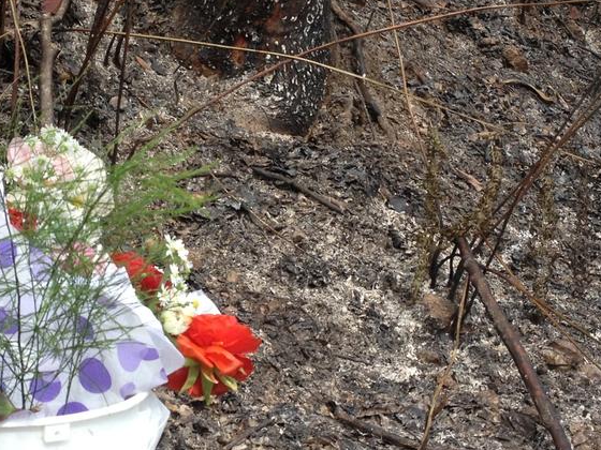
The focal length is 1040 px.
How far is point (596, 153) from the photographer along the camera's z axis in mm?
3728

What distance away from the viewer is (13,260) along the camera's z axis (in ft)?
4.59

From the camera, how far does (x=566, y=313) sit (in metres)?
2.94

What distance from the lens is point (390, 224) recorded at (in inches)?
116

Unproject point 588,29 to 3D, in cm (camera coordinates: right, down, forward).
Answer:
(117, -80, 433)

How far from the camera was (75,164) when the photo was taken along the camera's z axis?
1.60 m

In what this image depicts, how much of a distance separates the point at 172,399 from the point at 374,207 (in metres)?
0.97

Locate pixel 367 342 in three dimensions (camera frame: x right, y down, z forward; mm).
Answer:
(162, 286, 2587)

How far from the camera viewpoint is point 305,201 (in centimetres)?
289

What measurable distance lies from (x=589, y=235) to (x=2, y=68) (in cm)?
185

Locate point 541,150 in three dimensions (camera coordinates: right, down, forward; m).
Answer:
(0.80, -0.25, 3.53)

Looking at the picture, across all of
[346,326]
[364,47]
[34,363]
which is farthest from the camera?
[364,47]

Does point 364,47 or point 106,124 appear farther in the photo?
point 364,47

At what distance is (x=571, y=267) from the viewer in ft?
10.3

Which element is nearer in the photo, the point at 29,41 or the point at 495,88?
the point at 29,41

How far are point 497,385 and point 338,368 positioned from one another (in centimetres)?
40

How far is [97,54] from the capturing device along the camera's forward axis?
2.95 m

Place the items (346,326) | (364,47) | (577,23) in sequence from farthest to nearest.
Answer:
(577,23), (364,47), (346,326)

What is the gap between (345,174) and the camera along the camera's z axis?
3044 millimetres

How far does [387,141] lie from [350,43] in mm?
387

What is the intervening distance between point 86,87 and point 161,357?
1.43 m

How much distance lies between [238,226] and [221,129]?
0.37 metres
